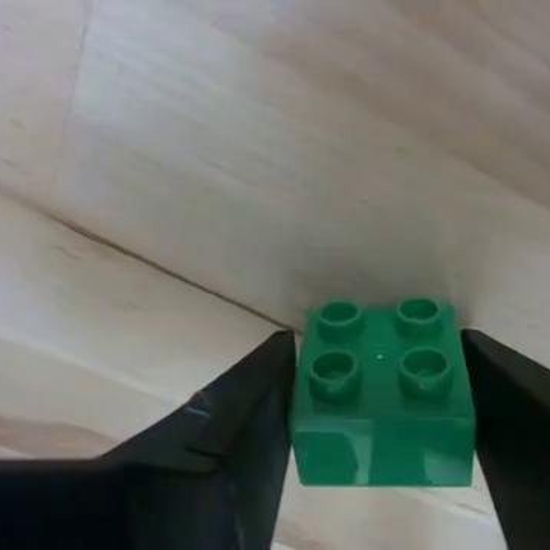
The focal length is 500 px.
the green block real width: 3.1 centimetres.
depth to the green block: 8.2 centimetres.
